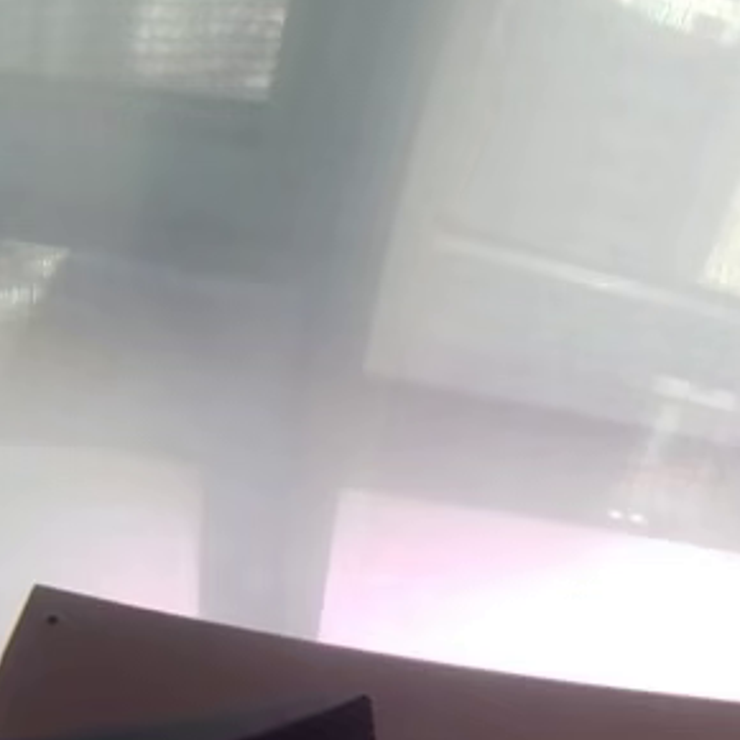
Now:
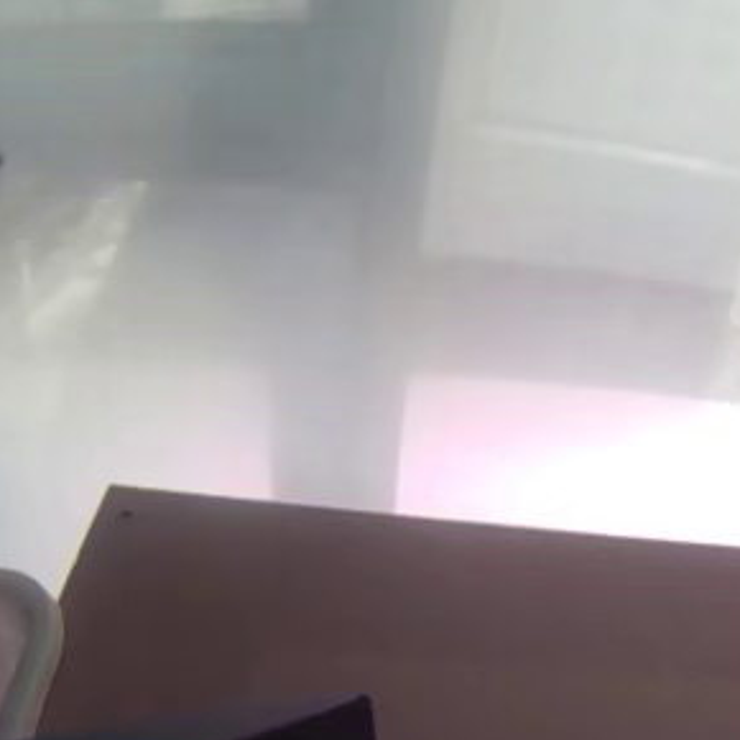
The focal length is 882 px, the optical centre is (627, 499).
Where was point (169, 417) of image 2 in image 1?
[98, 506]
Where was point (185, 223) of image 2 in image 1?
[126, 315]
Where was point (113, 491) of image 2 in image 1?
[38, 592]
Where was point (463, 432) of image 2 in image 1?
[390, 560]
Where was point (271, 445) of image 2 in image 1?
[197, 557]
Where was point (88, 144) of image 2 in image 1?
[33, 220]
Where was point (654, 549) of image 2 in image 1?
[581, 694]
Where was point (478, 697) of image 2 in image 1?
out of view
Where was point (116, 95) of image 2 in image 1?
[65, 173]
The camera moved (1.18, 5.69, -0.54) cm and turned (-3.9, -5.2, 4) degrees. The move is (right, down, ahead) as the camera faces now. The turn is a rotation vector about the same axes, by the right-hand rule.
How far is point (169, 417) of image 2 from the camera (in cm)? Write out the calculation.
Match in image 1: (98, 506)
Lens distortion: too large to triangulate
Depth by eye ≈ 64.5 cm
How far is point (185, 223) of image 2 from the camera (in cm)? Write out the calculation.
Match in image 1: (126, 315)
Lens distortion: too large to triangulate
Depth by eye ≈ 54.8 cm
